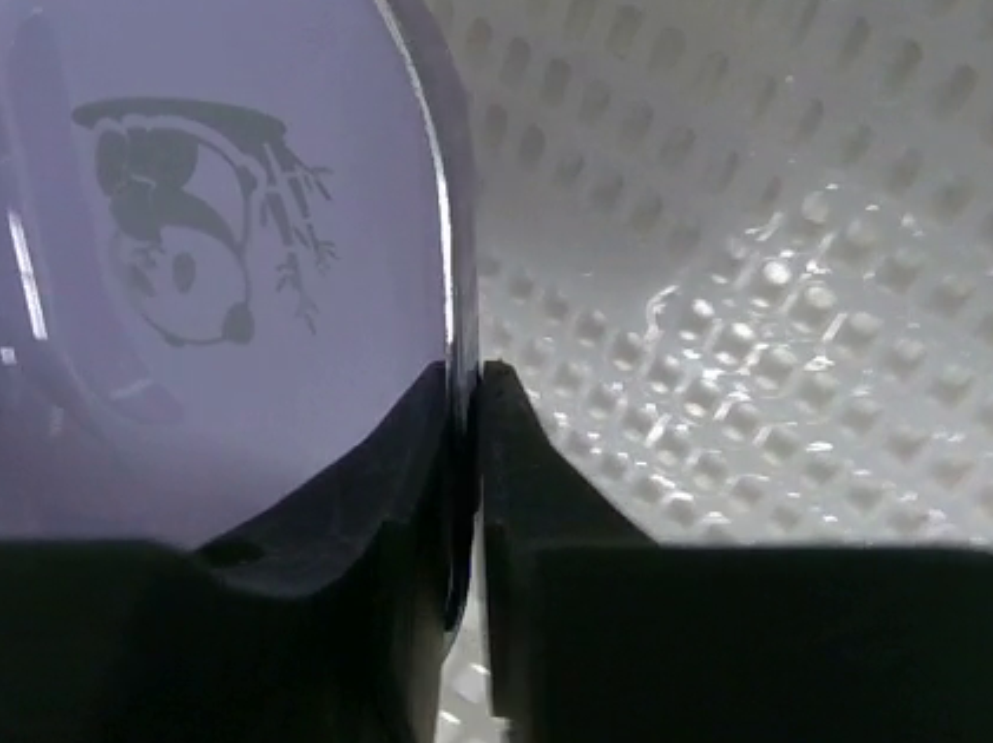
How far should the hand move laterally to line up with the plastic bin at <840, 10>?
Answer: right by 6.3 centimeters
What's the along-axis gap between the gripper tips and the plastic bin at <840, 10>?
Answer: 5.6 centimeters
